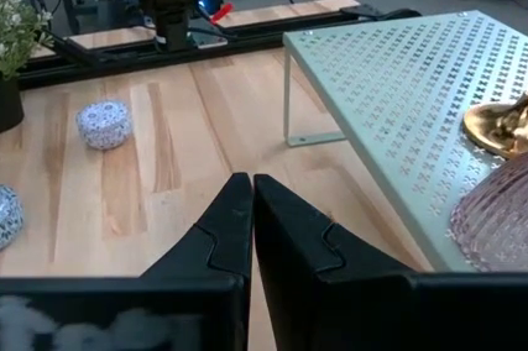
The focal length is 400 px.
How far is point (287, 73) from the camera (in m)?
0.434
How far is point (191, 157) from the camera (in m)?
0.469
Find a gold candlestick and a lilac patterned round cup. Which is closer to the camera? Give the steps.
Gold candlestick: at (510, 127), depth ≈ 25.1 cm
Lilac patterned round cup: at (103, 118), depth ≈ 47.7 cm
Comparison: 25.1 < 47.7
Answer: gold candlestick
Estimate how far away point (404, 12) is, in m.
0.691
